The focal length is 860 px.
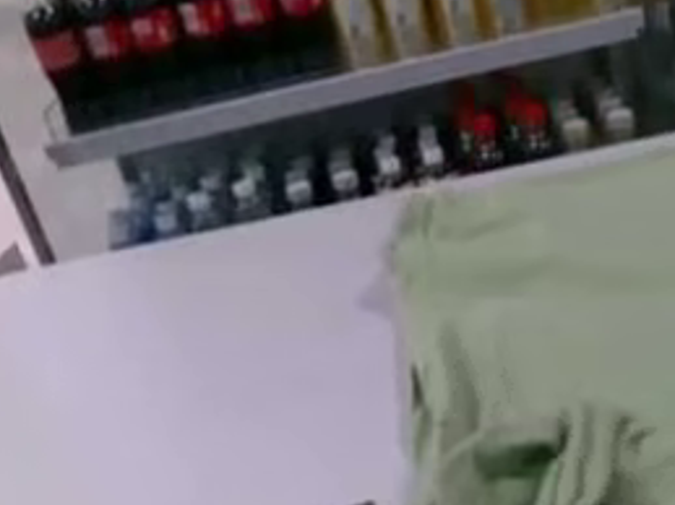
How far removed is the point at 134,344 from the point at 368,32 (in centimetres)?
93.7

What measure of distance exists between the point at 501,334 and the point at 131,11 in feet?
3.508

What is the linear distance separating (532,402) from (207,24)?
42.54 inches

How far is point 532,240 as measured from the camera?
402 mm

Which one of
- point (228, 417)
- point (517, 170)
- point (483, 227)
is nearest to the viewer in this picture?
point (228, 417)

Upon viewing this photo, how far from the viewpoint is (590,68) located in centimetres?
146.4

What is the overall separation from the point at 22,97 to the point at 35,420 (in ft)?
4.724

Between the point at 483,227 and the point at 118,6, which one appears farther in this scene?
the point at 118,6

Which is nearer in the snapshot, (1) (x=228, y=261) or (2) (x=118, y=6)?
(1) (x=228, y=261)

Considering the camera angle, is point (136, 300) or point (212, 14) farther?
point (212, 14)

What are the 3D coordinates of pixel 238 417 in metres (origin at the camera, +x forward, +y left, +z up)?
(0.331, 0.037, -0.064)

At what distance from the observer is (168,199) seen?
151.6cm

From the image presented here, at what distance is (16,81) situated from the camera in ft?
5.543

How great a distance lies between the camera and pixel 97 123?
4.381ft

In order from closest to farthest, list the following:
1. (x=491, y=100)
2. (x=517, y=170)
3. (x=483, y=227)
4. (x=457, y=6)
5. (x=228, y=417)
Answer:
(x=228, y=417) → (x=483, y=227) → (x=517, y=170) → (x=457, y=6) → (x=491, y=100)

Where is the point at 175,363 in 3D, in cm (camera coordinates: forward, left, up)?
(38.5, 7.0, -4.9)

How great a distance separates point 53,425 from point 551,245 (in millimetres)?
230

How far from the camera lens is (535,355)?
1.037 ft

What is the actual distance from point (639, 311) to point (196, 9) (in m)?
1.053

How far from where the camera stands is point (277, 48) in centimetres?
129.9

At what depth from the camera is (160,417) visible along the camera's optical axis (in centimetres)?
34.6

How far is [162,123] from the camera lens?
129.6 centimetres

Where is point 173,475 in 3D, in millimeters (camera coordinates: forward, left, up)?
(308, 58, -79)
